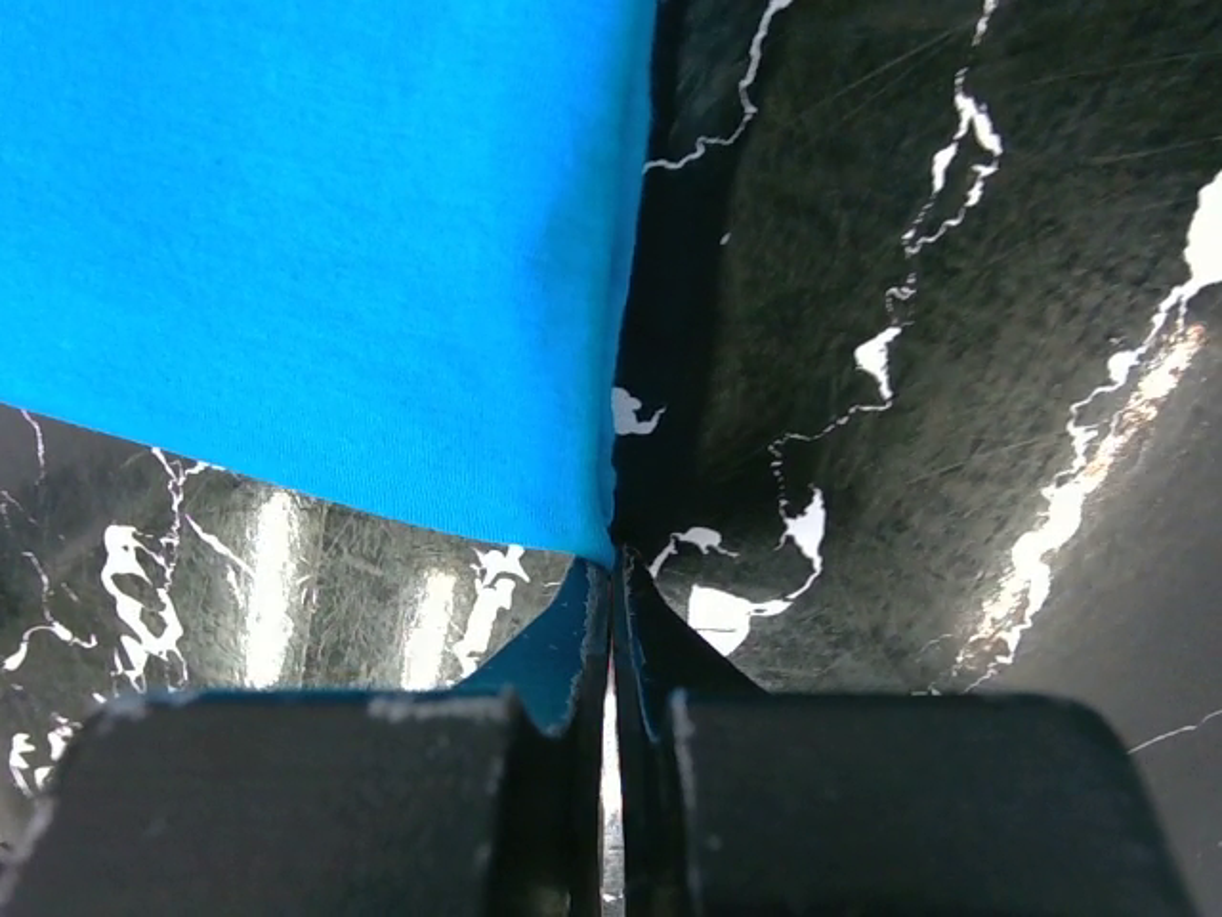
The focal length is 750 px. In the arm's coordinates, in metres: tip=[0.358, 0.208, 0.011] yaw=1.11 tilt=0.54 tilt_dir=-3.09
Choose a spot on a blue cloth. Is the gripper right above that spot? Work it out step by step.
Blue cloth: pixel (316, 237)
Where the gripper would land: (614, 555)
Offset right in the image ≈ -0.051 m
Offset up in the image ≈ 0.062 m
Image right, in the arm's axes = (cos(yaw), sin(yaw)) = (cos(1.11), sin(1.11)) = (0.445, 0.896)
Image up, in the arm's axes = (-sin(yaw), cos(yaw)) = (-0.896, 0.445)
Move = offset right * image right + offset up * image up = -0.051 * (0.445, 0.896) + 0.062 * (-0.896, 0.445) = (-0.078, -0.018) m
Target = tip + move = (0.358, 0.208) + (-0.078, -0.018) = (0.280, 0.190) m
Length of the move = sqrt((-0.078)^2 + (-0.018)^2) = 0.080 m
Lined up (within 0.02 m)? 0.080 >= 0.02, so no
